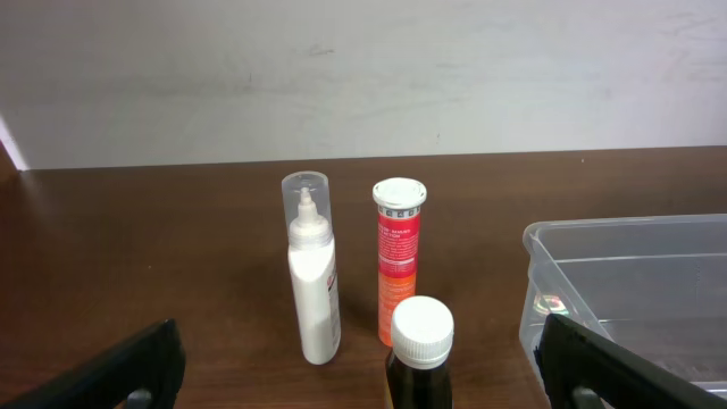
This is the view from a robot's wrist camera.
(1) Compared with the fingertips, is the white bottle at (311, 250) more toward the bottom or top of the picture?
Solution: The white bottle at (311, 250) is closer to the top edge than the fingertips.
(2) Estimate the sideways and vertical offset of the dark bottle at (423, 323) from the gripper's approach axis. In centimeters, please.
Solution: The gripper should go 2.9 centimetres right and 5.5 centimetres down.
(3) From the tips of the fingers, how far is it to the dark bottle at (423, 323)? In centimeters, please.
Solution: approx 8.8 centimetres
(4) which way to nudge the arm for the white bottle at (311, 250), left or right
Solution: Left, as far as I can tell.
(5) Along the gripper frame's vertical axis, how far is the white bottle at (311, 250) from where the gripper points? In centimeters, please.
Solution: Shift 6.1 centimetres down.
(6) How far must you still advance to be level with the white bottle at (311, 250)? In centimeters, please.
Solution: 13.4 centimetres more.
